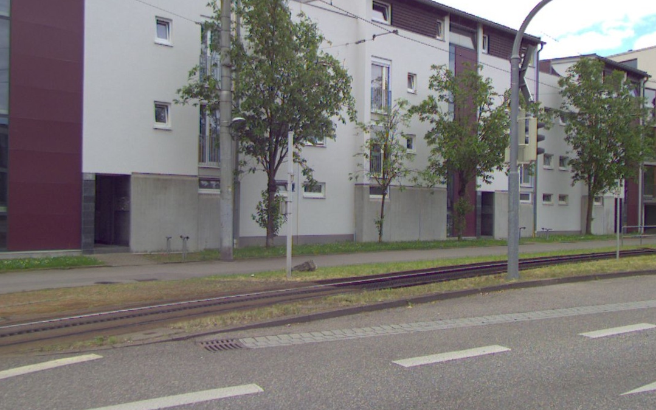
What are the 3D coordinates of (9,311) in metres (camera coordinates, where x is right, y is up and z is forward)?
(-4.55, -1.46, 8.34)

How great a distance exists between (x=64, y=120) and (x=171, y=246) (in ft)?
17.0

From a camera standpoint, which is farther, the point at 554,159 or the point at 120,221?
the point at 554,159

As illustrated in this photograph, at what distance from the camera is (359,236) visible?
2600cm

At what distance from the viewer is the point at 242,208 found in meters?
22.7

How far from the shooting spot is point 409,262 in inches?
637

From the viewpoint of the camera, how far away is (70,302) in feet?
30.3

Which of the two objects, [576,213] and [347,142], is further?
[576,213]

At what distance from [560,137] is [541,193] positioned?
381cm

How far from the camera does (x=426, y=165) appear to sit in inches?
1142

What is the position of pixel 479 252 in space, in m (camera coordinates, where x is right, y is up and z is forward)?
(4.98, -1.50, 20.10)

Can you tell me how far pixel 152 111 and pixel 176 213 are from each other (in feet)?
11.4

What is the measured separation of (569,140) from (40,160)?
1120 inches

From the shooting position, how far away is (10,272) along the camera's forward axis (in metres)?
14.0

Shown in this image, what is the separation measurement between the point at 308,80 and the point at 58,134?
7696 millimetres

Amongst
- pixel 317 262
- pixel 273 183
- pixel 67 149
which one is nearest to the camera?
pixel 317 262

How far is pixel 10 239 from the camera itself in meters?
16.8

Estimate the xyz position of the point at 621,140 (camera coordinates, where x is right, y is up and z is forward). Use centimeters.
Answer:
(1622, 347, 3410)

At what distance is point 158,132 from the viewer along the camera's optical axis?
64.9 feet

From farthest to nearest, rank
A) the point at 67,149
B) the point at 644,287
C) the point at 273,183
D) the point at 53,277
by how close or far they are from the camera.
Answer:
the point at 273,183 → the point at 67,149 → the point at 53,277 → the point at 644,287

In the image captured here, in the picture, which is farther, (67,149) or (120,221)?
(120,221)

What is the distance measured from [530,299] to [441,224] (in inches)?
785

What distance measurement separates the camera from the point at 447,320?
8169 millimetres
